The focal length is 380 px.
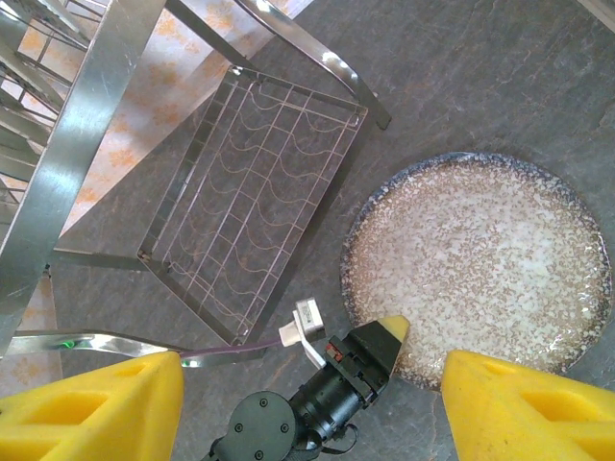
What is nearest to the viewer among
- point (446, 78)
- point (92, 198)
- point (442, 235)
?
point (442, 235)

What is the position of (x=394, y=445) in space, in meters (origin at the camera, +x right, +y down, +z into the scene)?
(0.099, 0.260, 0.444)

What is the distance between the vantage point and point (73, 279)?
0.847 metres

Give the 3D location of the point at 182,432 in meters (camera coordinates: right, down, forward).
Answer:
(-0.212, 0.337, 0.612)

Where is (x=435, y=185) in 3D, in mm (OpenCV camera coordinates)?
(153, -51, 461)

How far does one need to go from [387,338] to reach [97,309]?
26.06 inches

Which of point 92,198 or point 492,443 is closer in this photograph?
point 492,443

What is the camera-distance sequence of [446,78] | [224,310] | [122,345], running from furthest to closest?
[224,310], [446,78], [122,345]

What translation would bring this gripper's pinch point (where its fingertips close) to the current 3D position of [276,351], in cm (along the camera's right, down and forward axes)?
(-5.2, 14.8, 45.6)

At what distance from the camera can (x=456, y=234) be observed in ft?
1.442

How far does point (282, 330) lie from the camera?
443 millimetres

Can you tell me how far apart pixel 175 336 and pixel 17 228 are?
450 mm

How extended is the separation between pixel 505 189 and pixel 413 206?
0.105 m

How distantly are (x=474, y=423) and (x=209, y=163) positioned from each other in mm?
617

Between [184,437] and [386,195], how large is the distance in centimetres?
50.5

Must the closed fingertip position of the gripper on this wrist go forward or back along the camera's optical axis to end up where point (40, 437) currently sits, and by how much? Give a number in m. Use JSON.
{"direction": "back", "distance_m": 0.036}

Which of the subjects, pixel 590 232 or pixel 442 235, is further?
pixel 442 235

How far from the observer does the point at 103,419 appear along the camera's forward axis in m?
0.062

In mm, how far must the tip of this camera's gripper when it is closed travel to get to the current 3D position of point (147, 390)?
38

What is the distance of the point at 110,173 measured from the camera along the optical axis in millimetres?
802

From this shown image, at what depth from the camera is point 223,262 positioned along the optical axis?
1.964ft

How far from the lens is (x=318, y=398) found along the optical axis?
0.366m

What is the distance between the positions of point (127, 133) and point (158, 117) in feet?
0.224

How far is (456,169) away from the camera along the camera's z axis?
0.449 meters

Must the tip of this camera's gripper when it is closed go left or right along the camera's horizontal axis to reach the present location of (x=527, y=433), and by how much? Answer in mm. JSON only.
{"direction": "right", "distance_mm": 34}

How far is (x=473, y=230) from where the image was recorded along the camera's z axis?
43.1 centimetres
